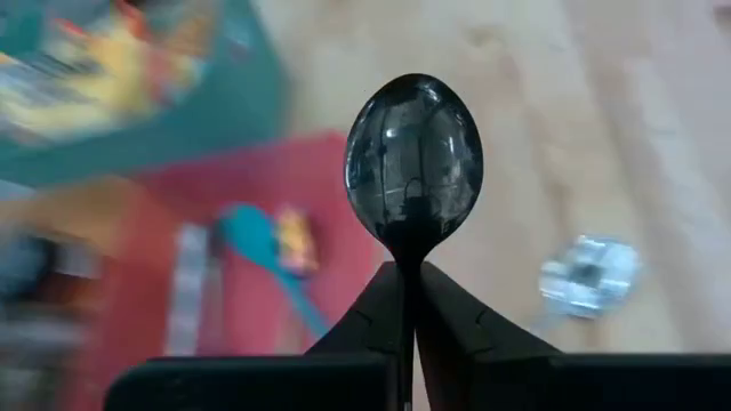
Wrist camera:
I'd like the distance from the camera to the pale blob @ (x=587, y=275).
22.5 centimeters

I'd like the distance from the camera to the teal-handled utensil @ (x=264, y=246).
29.6 centimeters

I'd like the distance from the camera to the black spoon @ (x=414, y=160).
9.0 centimeters

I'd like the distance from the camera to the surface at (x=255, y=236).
30.2 centimeters

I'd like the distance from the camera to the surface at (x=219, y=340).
27.7 centimeters

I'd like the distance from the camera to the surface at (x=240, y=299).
28.6 centimeters

